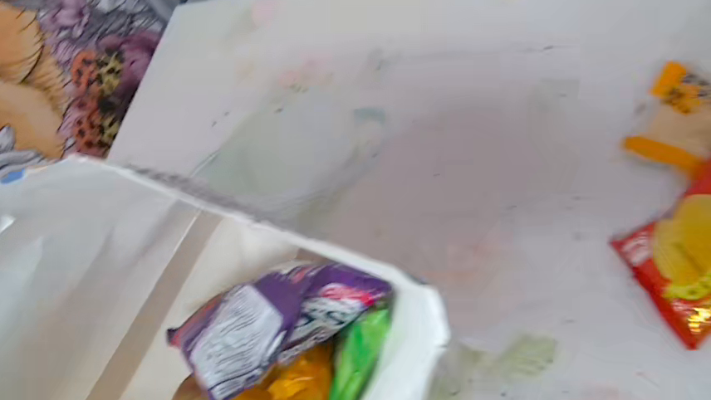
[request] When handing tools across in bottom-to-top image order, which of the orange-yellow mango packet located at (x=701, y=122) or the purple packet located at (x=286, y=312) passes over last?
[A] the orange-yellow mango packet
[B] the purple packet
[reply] A
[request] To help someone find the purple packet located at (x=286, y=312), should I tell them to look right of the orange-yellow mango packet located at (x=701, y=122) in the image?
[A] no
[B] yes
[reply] A
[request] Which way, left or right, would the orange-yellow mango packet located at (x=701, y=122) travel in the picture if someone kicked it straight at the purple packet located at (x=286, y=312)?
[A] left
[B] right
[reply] A
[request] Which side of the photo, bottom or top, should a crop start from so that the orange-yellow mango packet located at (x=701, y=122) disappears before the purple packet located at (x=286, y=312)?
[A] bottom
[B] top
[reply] B
